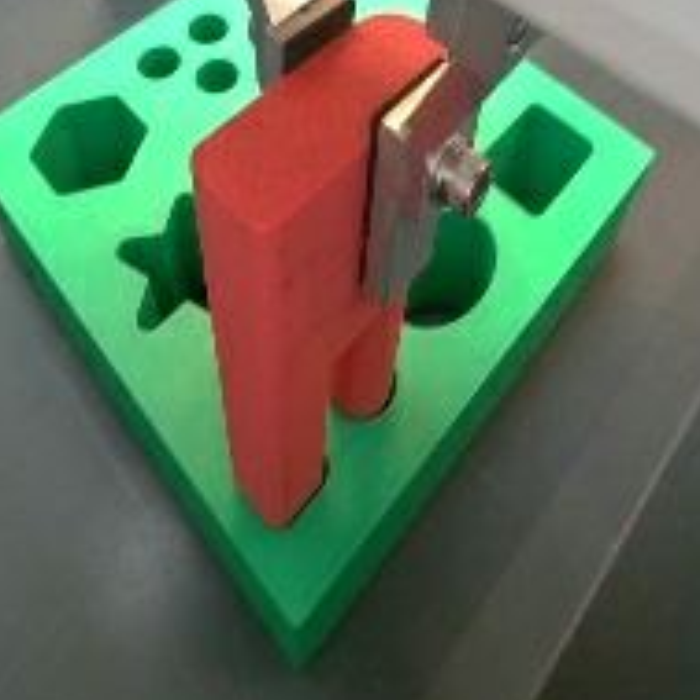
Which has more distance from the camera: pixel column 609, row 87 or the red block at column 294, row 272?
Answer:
pixel column 609, row 87
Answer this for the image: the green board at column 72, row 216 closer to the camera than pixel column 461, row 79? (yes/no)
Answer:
no
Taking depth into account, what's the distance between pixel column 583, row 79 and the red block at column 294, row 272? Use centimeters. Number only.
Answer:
32.6
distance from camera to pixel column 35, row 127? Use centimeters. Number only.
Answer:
25.9
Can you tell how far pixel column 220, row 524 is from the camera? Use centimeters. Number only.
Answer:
18.7
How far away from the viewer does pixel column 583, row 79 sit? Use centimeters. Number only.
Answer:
37.8
